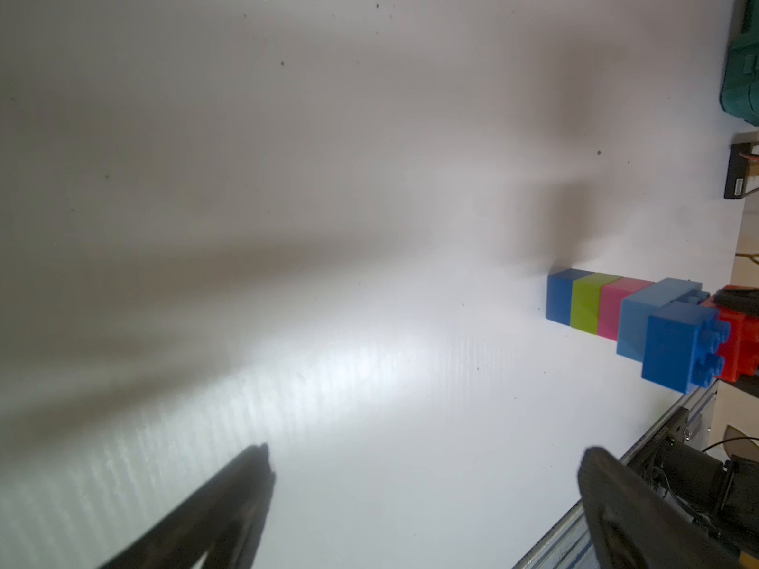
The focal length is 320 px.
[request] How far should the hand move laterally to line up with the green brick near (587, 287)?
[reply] 10.4 centimetres right
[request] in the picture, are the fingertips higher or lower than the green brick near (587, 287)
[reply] lower
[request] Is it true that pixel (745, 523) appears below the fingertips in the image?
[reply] yes
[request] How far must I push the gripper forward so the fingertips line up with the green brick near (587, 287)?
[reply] 12.0 centimetres
